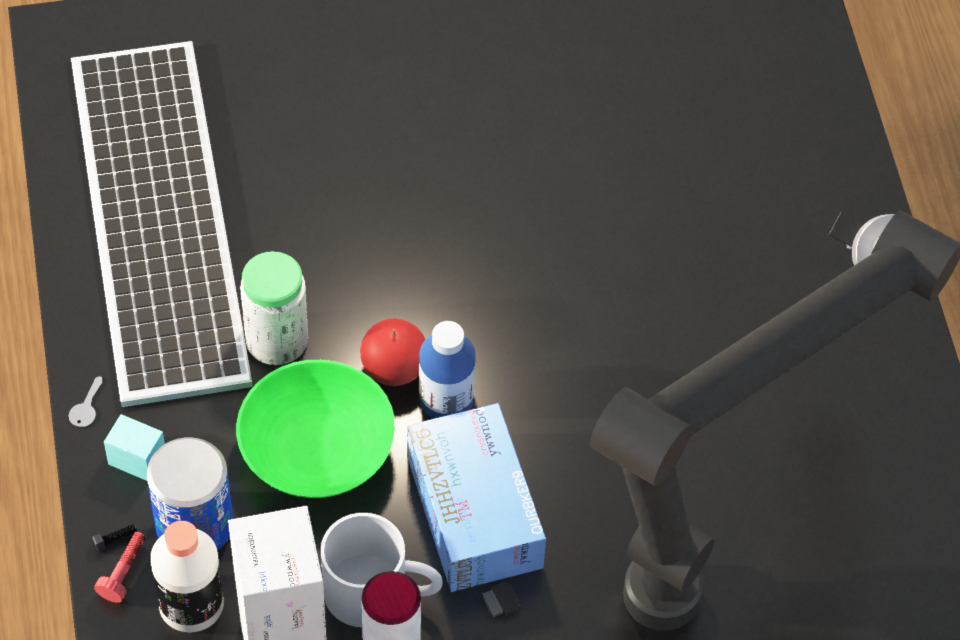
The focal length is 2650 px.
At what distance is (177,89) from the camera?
281.1 centimetres

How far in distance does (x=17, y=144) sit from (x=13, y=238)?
15.7 centimetres

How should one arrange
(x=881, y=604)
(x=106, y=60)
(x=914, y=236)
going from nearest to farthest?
(x=914, y=236) → (x=881, y=604) → (x=106, y=60)

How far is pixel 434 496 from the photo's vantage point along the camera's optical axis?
250.2 cm

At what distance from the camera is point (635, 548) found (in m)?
2.419

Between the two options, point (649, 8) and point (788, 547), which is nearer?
point (788, 547)

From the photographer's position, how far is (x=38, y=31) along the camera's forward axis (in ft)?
9.405

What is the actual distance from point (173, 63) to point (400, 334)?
44.4 centimetres

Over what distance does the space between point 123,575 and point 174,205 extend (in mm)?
428

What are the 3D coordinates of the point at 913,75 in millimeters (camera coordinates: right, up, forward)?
(615, 347, 3761)

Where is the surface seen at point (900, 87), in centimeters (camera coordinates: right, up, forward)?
(59.4, 32.9, 374.9)

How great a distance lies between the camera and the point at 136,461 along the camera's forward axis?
2.548 m

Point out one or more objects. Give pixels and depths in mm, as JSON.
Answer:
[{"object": "block", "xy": [132, 446], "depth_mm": 2542}, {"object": "box", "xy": [475, 497], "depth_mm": 2502}]

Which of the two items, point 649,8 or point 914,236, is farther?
point 649,8

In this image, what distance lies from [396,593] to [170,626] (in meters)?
0.254

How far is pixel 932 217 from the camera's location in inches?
142.91

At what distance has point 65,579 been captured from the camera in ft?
10.843

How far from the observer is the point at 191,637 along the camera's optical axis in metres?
2.485
